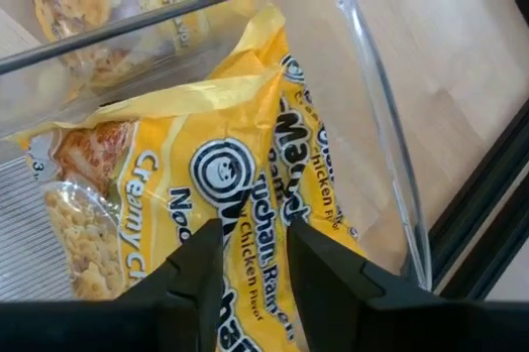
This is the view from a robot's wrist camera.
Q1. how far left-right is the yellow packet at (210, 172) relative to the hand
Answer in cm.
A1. Left: 1.8 cm.

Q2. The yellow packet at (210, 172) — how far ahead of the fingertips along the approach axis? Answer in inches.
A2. About 0.5 in.

